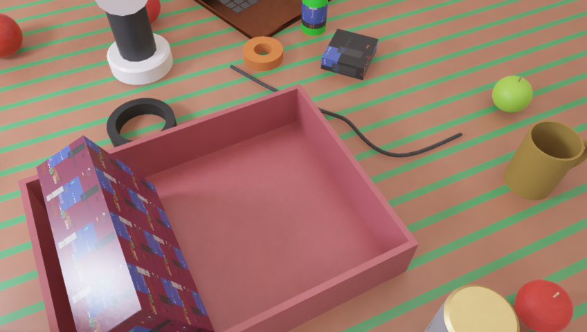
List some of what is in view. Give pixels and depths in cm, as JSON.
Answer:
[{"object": "mug", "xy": [541, 168], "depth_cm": 64.6}, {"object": "box", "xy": [349, 54], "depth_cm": 84.1}]

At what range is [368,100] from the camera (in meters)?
0.813

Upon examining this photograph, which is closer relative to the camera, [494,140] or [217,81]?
[494,140]

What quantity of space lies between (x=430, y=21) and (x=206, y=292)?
672 millimetres

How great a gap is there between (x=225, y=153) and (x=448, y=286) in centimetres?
36.4

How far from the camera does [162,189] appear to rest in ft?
2.279

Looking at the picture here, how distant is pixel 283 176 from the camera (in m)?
0.713

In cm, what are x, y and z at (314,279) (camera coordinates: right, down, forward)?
(2.7, 14.3, 61.7)

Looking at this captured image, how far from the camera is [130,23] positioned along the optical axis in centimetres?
75.1

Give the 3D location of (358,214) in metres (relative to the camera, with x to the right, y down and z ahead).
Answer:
(0.090, 0.067, 0.676)

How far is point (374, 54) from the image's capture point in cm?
87.9

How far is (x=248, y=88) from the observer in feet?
2.709

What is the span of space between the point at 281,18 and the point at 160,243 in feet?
1.752

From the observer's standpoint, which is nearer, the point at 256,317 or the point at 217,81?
the point at 256,317

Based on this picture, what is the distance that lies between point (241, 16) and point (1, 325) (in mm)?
639

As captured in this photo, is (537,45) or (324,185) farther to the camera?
(537,45)

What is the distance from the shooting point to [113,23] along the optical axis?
75.4 centimetres

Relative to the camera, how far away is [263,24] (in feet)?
2.994
